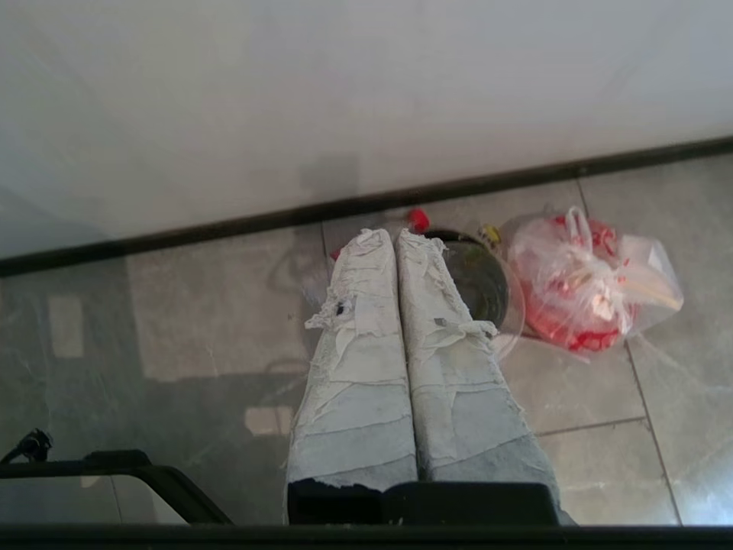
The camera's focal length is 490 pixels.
### Tell me how far into the scene the surface at (562,73) sits, measured from the camera.
Roughly 53.4 centimetres from the viewpoint.

### In this picture, how far from the camera is the surface at (501,293)?
66.3 centimetres or so.

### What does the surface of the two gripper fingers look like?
Wrapped in overlapping, frayed strips

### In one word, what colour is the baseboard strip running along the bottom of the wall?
Black

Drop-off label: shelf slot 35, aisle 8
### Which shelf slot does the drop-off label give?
The label gives shelf slot 35.

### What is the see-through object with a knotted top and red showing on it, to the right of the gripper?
It is a tied plastic bag with things inside.

### From the camera's viewpoint, is the surface at (372,50) closer in than the spot at (482,278)? Yes or no?
yes

